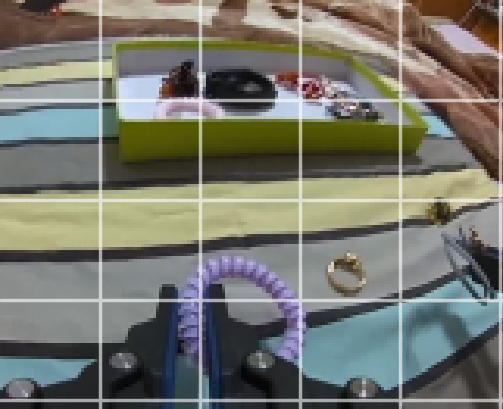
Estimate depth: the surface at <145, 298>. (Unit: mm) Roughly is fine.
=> 147 mm
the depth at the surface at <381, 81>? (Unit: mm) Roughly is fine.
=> 341 mm
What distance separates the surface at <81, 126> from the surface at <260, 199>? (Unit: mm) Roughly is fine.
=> 146 mm
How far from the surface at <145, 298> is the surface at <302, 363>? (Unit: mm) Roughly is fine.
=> 80 mm
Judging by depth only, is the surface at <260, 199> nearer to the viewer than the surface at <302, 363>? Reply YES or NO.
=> NO
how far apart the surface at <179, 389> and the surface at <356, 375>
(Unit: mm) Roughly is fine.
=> 83 mm
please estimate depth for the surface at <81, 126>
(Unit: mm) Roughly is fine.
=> 226 mm
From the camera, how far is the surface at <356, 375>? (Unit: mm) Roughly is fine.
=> 142 mm
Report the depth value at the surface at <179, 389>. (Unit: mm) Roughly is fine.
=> 122 mm
